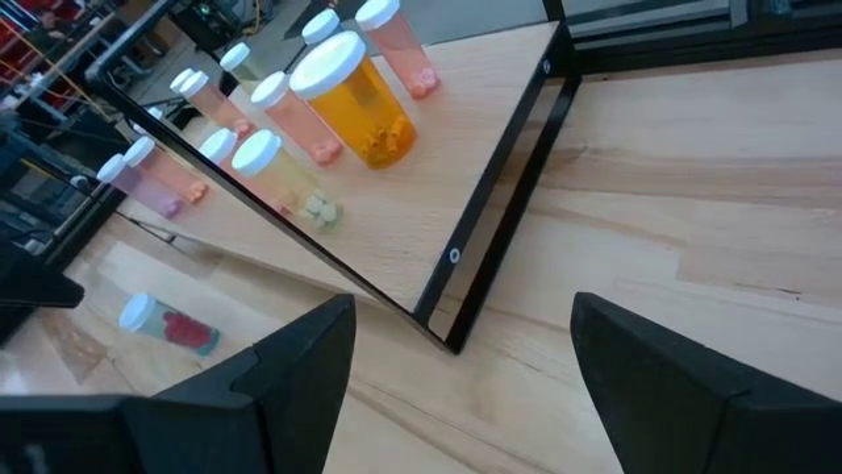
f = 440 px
From the end effector fingertips to the cap at 332,61 it is fourteen centimetres.
From the end effector fingertips to the pink medicine bottle at 382,20 it is seventeen centimetres.
